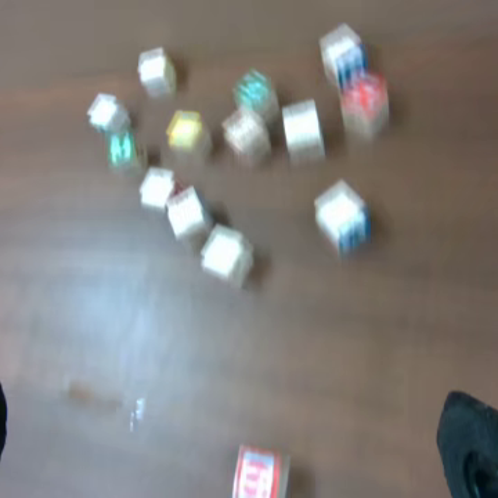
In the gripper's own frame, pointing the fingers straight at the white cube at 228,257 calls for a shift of 0.1 in to the right and 3.7 in down.
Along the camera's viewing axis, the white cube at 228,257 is 14.9 in out.
